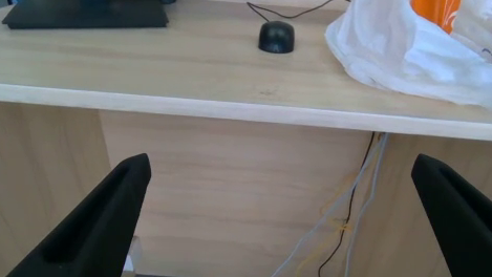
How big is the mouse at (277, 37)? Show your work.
Physical size ~ 4.7 cm
Edge pixels: (259, 37), (294, 37)
Apparent size = 294 - 259 = 35 px
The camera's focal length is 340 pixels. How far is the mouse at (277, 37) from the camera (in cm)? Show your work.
Depth = focal length * physical size / apparent size = 340 * 4.7 / 35 = 45.7 cm
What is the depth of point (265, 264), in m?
1.174
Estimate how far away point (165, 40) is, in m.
0.479
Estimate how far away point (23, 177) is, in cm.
60.2
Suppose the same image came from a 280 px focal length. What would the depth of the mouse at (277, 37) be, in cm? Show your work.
Depth = focal length * physical size / apparent size = 280 * 4.7 / 35 = 37.6 cm
